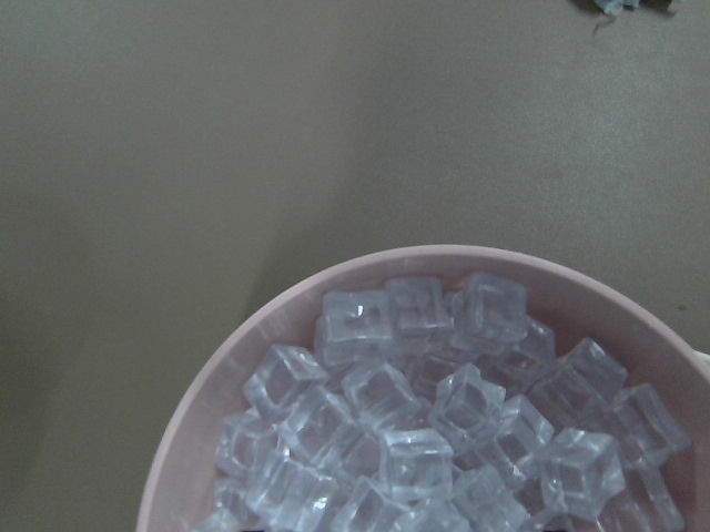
### Suppose two copies of the bowl at [580, 307] slid sideways at the same speed in opposite directions. Which way, right or left, is the one that exits the photo last going? Return JSON.
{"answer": "left"}

### If this photo were printed on thin paper, held up to a light and viewed from the back, on which side would the bowl at [580, 307] be: right or left? Return JSON.
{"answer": "left"}

